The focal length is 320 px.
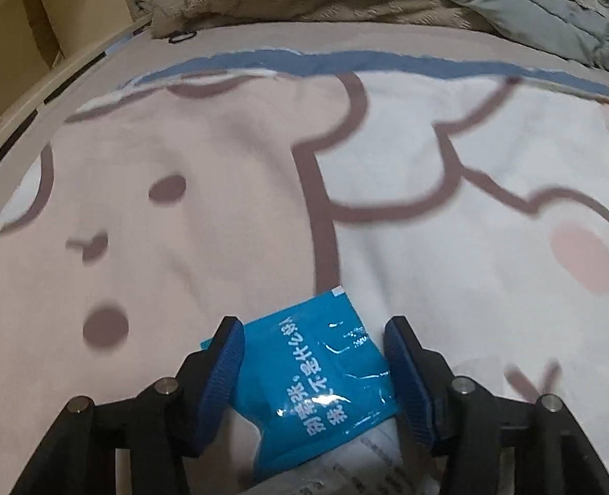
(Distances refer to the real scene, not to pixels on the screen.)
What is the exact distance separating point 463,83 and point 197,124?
0.187m

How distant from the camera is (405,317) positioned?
0.108 metres

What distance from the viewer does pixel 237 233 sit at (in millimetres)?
145

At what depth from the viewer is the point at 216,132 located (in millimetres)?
180

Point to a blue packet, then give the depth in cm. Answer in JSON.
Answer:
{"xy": [325, 372], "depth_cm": 10.2}

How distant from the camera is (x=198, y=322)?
12.0cm

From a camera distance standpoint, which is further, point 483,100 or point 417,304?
point 483,100

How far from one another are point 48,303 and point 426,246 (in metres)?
0.187

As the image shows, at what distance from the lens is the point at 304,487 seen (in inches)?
3.00

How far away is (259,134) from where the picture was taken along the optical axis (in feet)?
0.577

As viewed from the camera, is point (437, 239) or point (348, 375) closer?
point (348, 375)

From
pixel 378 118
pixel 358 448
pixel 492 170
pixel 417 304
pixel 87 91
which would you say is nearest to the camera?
pixel 358 448

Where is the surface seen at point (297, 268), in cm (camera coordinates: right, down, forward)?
(-0.3, 0.9, 13.4)

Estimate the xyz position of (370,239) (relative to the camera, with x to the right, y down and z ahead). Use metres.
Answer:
(0.029, -0.003, 0.137)

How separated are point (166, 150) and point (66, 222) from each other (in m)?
0.078

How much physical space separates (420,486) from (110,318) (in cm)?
13.9

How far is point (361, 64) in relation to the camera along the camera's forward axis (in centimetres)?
21.4

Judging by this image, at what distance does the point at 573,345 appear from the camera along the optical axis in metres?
0.092
